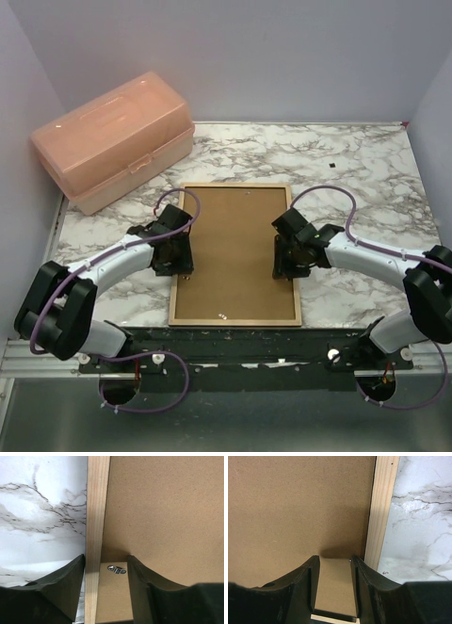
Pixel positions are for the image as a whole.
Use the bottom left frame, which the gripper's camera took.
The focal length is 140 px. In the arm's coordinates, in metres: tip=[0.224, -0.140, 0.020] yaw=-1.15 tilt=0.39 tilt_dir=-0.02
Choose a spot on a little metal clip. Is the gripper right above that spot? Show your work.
Little metal clip: pixel (117, 569)
Where the gripper would land: (106, 555)
Error right in the image ≈ 0.012 m
Error up in the image ≈ -0.023 m
Image right, in the arm's axes = (cos(yaw), sin(yaw)) = (cos(-1.15), sin(-1.15)) = (0.408, -0.913)
Image up, in the arm's axes = (-sin(yaw), cos(yaw)) = (0.913, 0.408)
Move = error right · image right + error up · image up = 0.012 · (0.408, -0.913) + (-0.023) · (0.913, 0.408) = (-0.016, -0.020) m
New position = tip + move = (0.224, -0.140) + (-0.016, -0.020) = (0.208, -0.160) m
Length of the move = √((-0.016)² + (-0.020)²) = 0.026 m
Lined up (within 0.02 m)? 0.026 ≥ 0.02, so no
